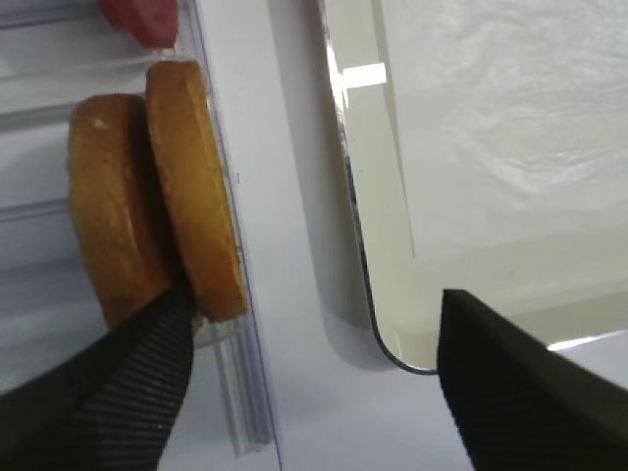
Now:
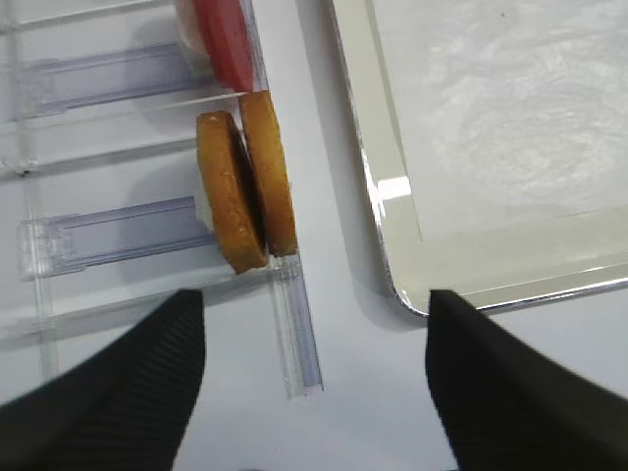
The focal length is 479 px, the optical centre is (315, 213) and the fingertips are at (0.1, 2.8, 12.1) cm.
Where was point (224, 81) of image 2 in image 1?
[124, 30]
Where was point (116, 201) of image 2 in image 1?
out of view
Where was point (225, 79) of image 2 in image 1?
[125, 29]
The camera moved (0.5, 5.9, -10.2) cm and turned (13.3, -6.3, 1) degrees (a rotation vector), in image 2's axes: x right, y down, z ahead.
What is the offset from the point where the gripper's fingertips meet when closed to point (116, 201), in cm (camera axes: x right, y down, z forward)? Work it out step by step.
Match in image 1: out of view, so can't triangulate
Estimated depth ≈ 33.4 cm
Right of the camera ≈ -13.7 cm
Down from the camera ≈ -0.8 cm
From the fingertips = (right, down, depth) - fingertips = (-13.7, -0.8, 33.4) - (0.1, 2.8, 12.1) = (-13.8, -3.6, 21.3) cm
Between the fingers? no
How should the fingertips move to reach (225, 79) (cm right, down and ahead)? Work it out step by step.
Match in image 1: (125, 29)
Lens distortion: small
Without the rotation = (125, 29) rotated by (-13.3, 6.3, -1) degrees = (191, 155)
Disparity in y = 155 - 79 = 76 px
Pixels from centre = 155 - 213 = -58 px
Depth = (focal length * move down - pixels from centre * move ahead) / disparity = (479 * 5.9 - (-58) * (-10.2)) / 76 = (2826.1 - 591.6) / 76 = 2234.5 / 76 = 29.4 cm
Right of the camera = (x - centre x) * depth / focal length = (225 - 315) * 29.4 / 479 = -5.5 cm
Down from the camera = (y - centre y) * depth / focal length = (79 - 213) * 29.4 / 479 = -8.2 cm
From the fingertips = (right, down, depth) - fingertips = (-5.5, -8.2, 29.4) - (0.1, 2.8, 12.1) = (-5.6, -11.0, 17.3) cm
Between the fingers? no
